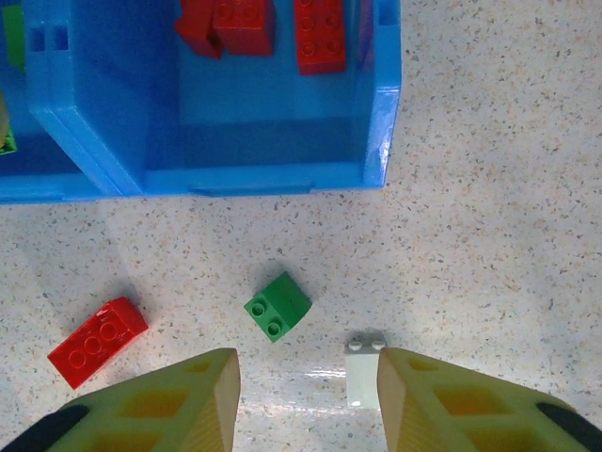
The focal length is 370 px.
**Scanning the photo from left to right, which object comes up first: the white brick @ (363, 358) or the red brick @ (97, 330)?**
The red brick

**Which direction, left or right, in the image should the red brick @ (97, 330) be carried to place it onto the small green brick @ (278, 305)?**
Right

